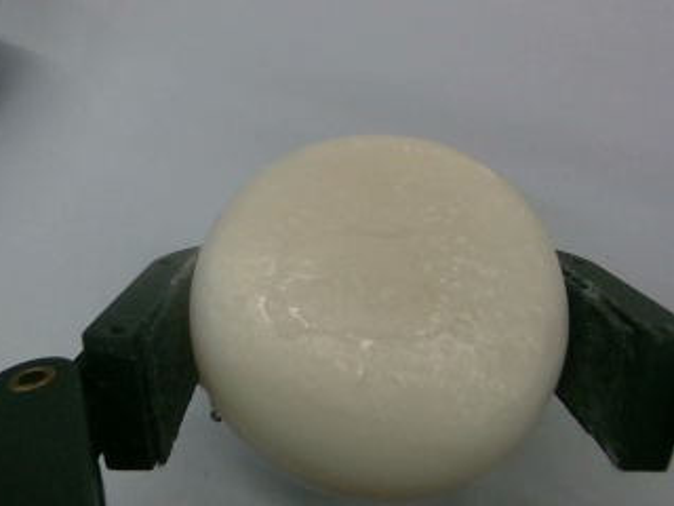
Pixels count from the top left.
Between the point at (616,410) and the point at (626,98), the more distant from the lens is the point at (626,98).
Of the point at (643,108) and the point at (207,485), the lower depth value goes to the point at (207,485).
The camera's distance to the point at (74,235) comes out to 0.145 m.
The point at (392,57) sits 0.167 m from the camera.
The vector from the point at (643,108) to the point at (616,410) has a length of 0.118 m.
